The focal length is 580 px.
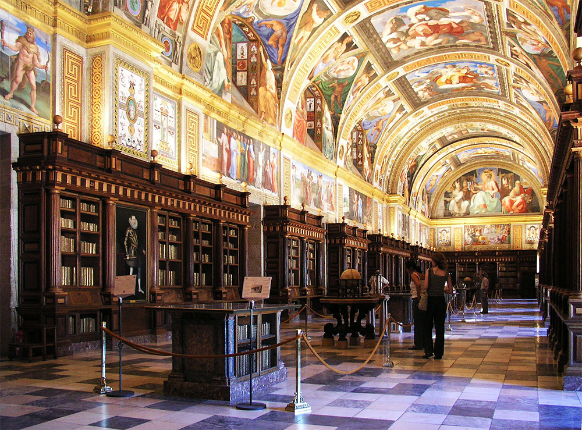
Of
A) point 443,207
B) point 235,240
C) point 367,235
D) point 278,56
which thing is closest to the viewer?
point 235,240

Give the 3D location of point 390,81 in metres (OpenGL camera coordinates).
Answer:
(4.56, 6.13, -26.88)

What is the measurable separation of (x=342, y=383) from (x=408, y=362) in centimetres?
234

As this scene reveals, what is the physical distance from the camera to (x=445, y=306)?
10.5 metres

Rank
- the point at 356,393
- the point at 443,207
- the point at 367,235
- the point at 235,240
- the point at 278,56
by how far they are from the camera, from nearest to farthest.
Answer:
1. the point at 356,393
2. the point at 235,240
3. the point at 278,56
4. the point at 367,235
5. the point at 443,207

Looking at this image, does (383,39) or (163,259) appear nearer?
(163,259)

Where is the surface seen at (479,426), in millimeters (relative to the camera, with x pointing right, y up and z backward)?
(1810, -2031, -5617)

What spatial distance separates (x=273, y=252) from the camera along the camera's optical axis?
19.4m

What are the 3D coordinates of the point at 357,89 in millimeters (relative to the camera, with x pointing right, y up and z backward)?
(2944, 5553, -25812)

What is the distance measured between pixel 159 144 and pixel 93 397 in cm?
830

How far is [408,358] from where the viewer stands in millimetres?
10445

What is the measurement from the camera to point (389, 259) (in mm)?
33750

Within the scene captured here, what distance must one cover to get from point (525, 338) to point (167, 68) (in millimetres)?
11065

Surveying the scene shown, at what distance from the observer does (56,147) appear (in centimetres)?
1012

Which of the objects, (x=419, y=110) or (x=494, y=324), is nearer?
(x=494, y=324)

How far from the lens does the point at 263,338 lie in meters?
7.98

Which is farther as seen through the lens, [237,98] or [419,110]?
[419,110]

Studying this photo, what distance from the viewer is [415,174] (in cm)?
4109

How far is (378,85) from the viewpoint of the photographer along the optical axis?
26438 mm

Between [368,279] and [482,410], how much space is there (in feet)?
81.6

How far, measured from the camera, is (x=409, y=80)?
28344mm

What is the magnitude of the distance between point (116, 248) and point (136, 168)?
68.7 inches

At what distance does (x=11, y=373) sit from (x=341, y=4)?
50.9ft
